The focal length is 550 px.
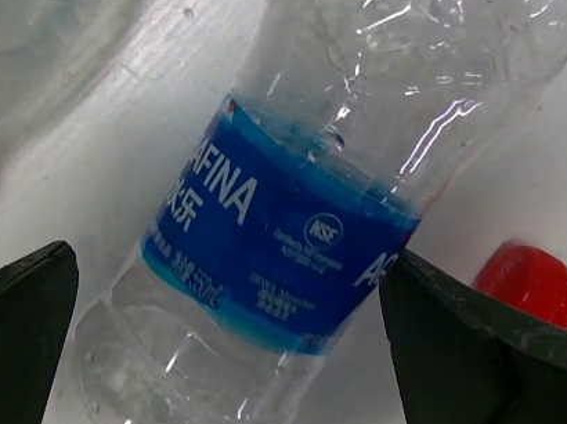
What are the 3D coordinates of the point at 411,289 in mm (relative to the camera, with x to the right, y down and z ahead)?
(28, 17, 122)

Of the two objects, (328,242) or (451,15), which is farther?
(451,15)

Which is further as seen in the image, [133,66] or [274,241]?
[133,66]

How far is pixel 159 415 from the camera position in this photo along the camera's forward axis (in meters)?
0.166

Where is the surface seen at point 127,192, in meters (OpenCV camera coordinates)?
(-0.048, -0.006, 0.165)

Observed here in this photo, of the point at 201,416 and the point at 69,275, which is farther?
the point at 201,416

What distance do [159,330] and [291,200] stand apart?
0.224 feet

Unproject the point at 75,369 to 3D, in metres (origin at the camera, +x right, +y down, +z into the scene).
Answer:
(-0.068, 0.051, 0.174)

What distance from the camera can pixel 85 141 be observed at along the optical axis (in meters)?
0.159

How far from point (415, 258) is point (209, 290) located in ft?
0.162

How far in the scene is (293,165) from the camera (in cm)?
11.0

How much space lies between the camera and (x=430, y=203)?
173 mm

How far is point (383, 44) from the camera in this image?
0.147m

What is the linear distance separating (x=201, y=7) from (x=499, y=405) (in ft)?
0.406

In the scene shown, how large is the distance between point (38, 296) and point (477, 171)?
13.3 centimetres

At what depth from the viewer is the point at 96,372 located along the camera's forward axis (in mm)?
168

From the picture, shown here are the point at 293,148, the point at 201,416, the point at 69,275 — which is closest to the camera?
the point at 293,148

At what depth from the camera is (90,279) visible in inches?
6.78

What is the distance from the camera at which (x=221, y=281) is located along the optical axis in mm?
118

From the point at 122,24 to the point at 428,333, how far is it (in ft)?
0.376

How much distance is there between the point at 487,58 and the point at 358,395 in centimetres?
12.0

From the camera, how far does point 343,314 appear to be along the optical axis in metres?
0.126

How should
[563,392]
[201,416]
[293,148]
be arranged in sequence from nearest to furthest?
1. [563,392]
2. [293,148]
3. [201,416]
